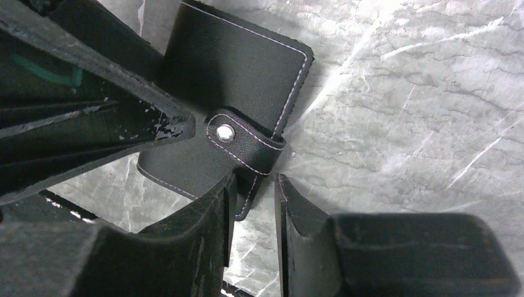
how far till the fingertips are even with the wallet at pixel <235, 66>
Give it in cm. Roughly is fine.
3 centimetres
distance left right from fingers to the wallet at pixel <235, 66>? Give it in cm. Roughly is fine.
1 centimetre to the left
